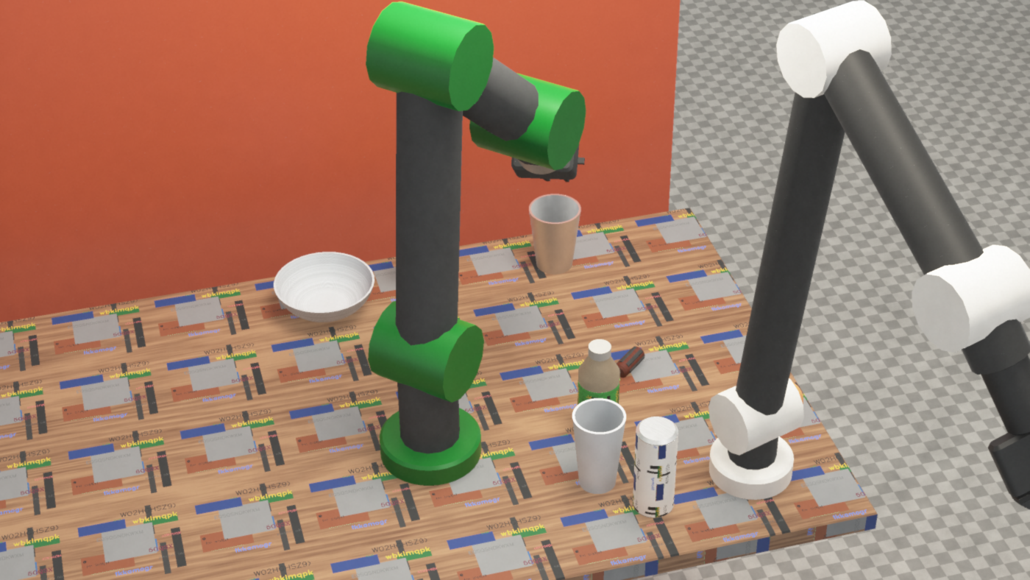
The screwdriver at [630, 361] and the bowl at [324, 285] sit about 0.49 metres from each other.
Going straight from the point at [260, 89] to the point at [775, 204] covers 0.93 metres.
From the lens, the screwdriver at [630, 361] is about 2.61 metres away.
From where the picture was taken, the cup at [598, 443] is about 2.36 metres away.
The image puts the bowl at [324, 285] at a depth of 2.77 metres.
